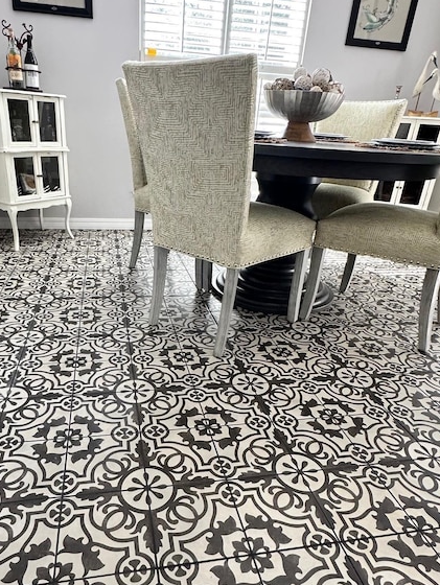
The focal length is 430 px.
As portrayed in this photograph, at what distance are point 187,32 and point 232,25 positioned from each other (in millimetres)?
345

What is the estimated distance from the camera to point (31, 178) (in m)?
2.80

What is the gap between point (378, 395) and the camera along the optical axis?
62.7 inches

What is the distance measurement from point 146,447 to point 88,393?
34 centimetres

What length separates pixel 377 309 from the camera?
2.36m

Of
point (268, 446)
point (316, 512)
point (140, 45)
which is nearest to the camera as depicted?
point (316, 512)

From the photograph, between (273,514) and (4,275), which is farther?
(4,275)

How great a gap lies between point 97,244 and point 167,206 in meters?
1.53

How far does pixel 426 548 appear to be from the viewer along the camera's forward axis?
1015 mm

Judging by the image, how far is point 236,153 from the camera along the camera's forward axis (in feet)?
4.61

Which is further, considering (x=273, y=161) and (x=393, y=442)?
(x=273, y=161)

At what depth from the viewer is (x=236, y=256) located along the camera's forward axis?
1.59 meters

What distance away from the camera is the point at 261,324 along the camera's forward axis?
206 cm

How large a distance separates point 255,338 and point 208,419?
608 mm

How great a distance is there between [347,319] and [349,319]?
1cm

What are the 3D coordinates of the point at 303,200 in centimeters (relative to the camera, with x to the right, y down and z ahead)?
(40, -45, 216)

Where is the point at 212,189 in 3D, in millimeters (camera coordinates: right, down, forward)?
(-30, -358, 1521)

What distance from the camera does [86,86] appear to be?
3.13m

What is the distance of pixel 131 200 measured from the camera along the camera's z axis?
3492 mm

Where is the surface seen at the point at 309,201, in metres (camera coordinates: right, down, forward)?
(0.44, -0.45, 2.19)

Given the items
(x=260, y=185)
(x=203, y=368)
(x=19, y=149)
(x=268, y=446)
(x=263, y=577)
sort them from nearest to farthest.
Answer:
(x=263, y=577), (x=268, y=446), (x=203, y=368), (x=260, y=185), (x=19, y=149)

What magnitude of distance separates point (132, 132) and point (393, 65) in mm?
2579

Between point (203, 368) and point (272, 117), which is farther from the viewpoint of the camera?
point (272, 117)
